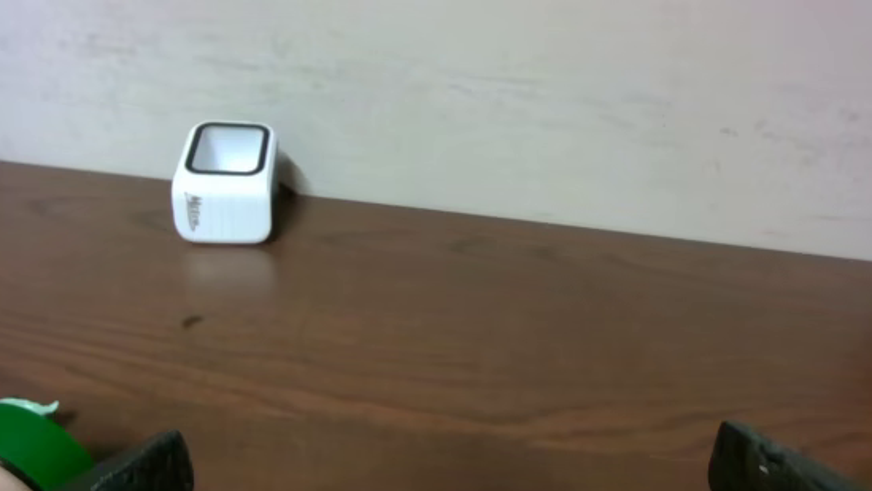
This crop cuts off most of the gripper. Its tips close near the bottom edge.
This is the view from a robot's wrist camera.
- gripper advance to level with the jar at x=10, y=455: 8.6 cm.
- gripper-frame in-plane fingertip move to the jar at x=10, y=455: Left by 17.5 cm, down by 7.7 cm.
